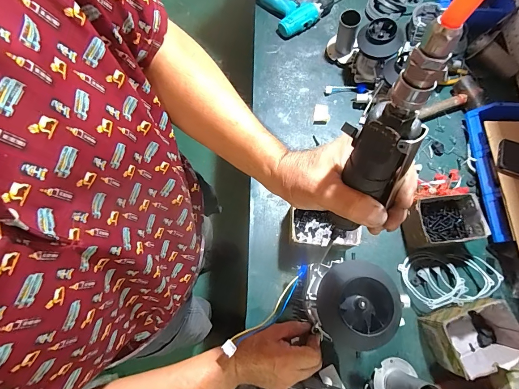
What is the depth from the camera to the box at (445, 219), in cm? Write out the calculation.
Opposite edges: (401, 231), (483, 215)
Physical size across the view ≈ 19.1 cm
Size in pixels = √((483 - 401)² + (231 - 215)²) = 84 px
Focal length ≈ 310 px
Distance from the camera = focal length × physical size / size in pixels = 310 × 19.1 / 84 = 70.5 cm
